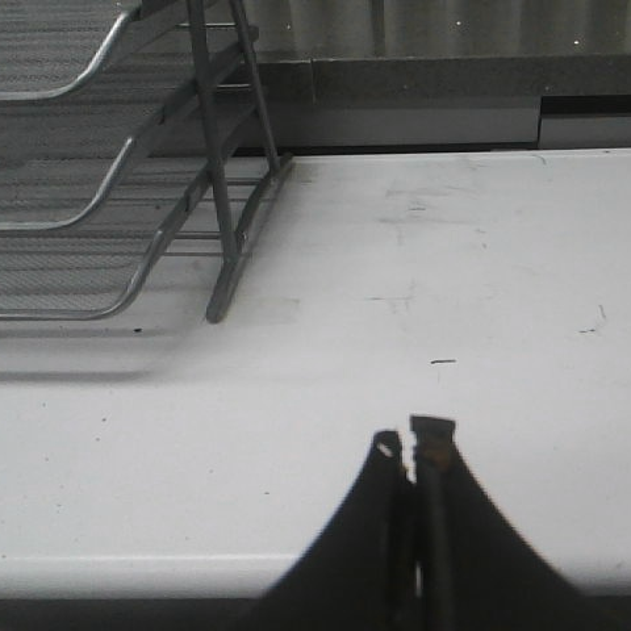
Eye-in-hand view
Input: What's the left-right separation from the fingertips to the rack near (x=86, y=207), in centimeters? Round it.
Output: 16 cm to the left
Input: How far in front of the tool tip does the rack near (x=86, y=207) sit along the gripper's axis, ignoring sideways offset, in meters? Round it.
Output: 0.23 m
